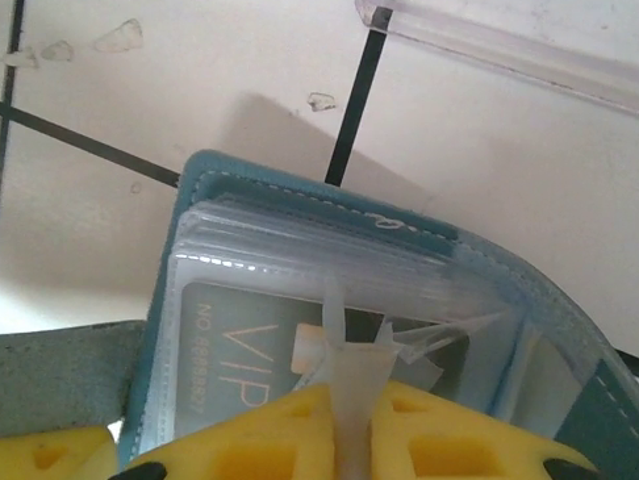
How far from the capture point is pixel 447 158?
0.108m

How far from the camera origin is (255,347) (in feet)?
0.324

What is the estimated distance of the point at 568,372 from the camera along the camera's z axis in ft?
0.307

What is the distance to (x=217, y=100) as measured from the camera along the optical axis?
12.5cm

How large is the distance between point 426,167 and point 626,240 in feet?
0.137

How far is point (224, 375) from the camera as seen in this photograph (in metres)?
0.101

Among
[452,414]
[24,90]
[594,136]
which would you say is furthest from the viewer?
[24,90]

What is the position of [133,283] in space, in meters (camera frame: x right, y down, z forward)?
(-0.051, 0.012, 0.145)

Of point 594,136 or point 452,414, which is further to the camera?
point 594,136

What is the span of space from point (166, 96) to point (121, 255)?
46 millimetres

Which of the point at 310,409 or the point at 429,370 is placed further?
the point at 429,370

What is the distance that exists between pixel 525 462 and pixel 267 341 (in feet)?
0.164

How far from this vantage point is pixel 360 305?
3.79 inches

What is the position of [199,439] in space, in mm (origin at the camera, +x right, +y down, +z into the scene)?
(-16, 27, 71)

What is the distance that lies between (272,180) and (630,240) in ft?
0.234

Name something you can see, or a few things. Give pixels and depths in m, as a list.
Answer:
- card holder (316, 205): 0.102 m

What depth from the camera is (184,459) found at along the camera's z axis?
2.63 inches

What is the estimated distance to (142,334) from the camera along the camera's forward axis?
10.5cm
